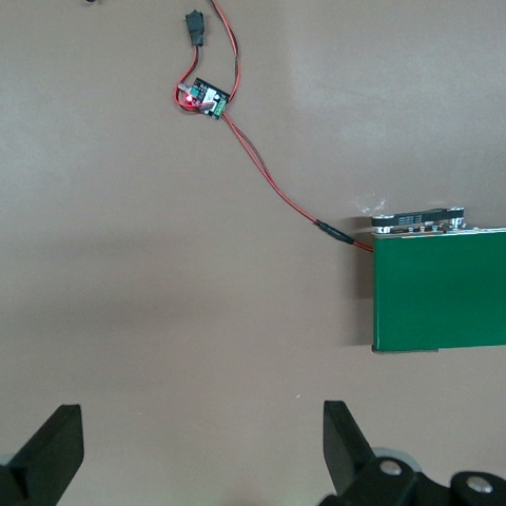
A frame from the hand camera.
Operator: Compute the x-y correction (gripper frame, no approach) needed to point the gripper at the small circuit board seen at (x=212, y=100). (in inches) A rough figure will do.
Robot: 1 in to the left, 9 in up
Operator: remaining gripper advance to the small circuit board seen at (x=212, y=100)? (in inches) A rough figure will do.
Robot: roughly 15 in
